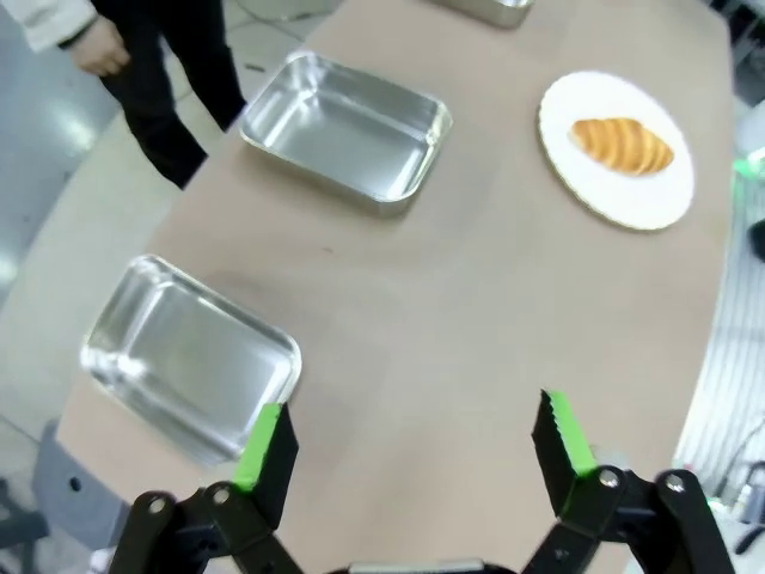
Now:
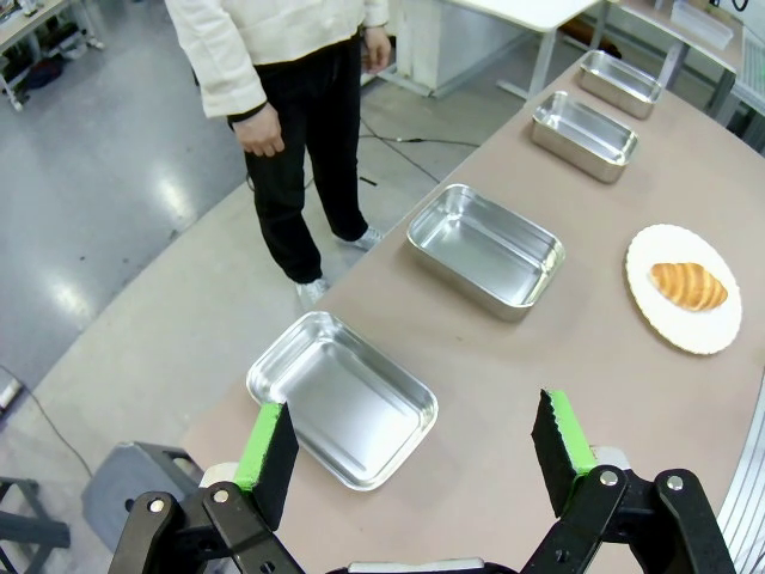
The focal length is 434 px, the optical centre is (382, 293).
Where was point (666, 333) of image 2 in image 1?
[600, 207]
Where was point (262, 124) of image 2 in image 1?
[96, 42]
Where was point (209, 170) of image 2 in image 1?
[91, 98]
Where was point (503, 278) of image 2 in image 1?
[378, 162]
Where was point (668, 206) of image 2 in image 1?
[589, 50]
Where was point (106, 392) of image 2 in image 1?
[38, 361]
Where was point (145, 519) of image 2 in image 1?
on the gripper
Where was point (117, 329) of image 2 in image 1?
[32, 292]
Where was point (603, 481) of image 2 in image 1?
on the gripper
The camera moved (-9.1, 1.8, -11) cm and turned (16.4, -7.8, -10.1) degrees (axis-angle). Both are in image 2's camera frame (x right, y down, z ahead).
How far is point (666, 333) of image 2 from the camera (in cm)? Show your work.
In image 1: (600, 207)
Lens distortion: too large to triangulate
Estimated depth ≈ 50.3 cm
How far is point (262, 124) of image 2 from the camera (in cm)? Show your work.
In image 1: (96, 42)
Lens distortion: too large to triangulate
Estimated depth ≈ 79.4 cm
